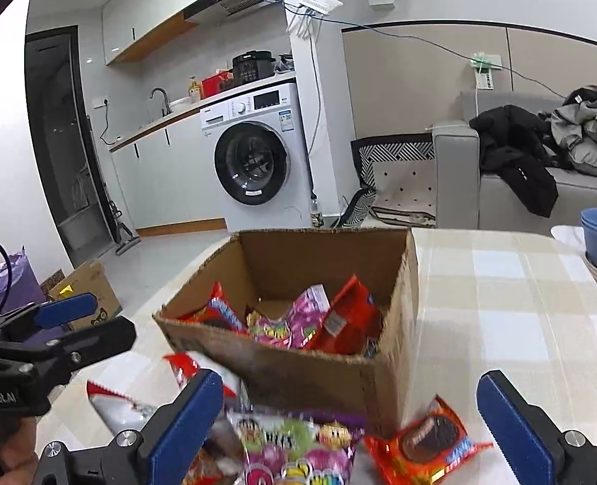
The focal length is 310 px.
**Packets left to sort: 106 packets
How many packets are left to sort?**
106 packets

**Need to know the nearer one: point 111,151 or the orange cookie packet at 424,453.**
the orange cookie packet at 424,453

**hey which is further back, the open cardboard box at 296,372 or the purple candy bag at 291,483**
the open cardboard box

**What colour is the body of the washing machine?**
The washing machine's body is white.

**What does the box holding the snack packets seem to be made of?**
It seems to be made of cardboard.

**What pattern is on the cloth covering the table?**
The cloth has a checked pattern.

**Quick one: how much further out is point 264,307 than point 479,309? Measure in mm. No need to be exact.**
73 millimetres

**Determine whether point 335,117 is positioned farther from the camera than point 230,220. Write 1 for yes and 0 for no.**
0

